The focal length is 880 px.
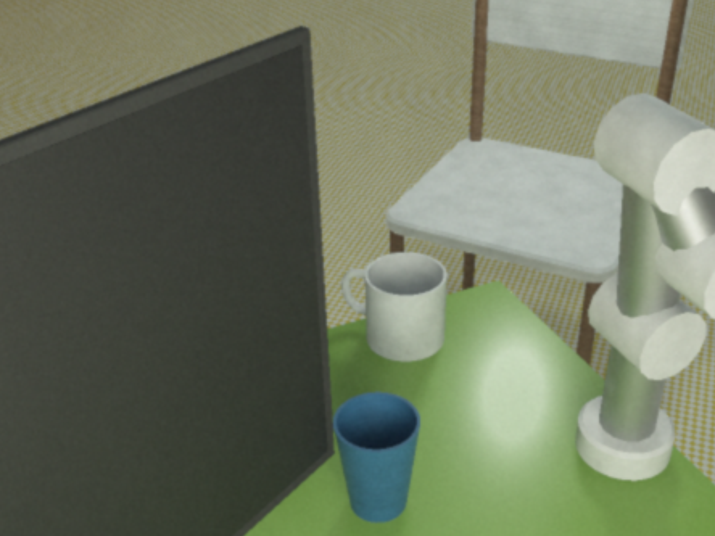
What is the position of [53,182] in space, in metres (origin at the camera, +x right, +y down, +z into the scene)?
(-0.150, -0.042, 0.447)

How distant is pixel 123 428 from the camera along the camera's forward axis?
0.542 m

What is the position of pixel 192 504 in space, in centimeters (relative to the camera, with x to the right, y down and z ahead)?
(-11.5, 16.6, 62.1)

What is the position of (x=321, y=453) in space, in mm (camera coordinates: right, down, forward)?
(-30, 156, 740)

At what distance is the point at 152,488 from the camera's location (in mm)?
581

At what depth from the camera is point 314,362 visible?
688mm

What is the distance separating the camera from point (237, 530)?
677 mm

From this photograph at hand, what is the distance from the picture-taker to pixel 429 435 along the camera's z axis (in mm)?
883

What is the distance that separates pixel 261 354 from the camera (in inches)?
24.79

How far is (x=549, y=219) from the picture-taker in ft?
5.280

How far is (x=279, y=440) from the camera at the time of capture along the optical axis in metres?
0.683

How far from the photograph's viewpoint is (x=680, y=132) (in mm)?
632
